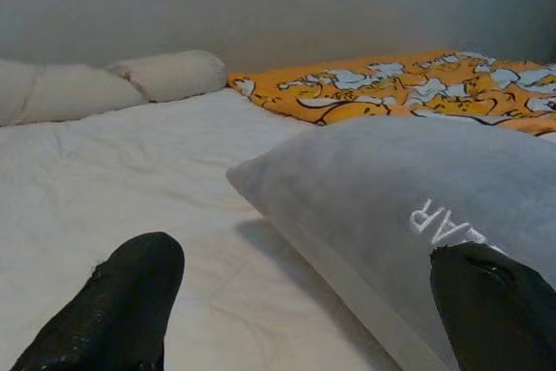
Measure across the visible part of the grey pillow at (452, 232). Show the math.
Real size ≈ 19.2 cm
Endpoints: (360, 318), (551, 143)
Apparent size = √((551 − 360)² + (318 − 143)²) = 259 px
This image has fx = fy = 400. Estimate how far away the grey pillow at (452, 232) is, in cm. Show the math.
Distance = focal length × real size ÷ apparent size = 400 × 19.2 ÷ 259 = 29.7 cm
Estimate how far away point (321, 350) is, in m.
0.34
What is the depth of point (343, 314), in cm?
37.4
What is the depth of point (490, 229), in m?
0.23
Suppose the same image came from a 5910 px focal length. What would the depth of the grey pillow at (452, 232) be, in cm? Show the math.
Distance = focal length × real size ÷ apparent size = 5910 × 19.2 ÷ 259 = 438.1 cm
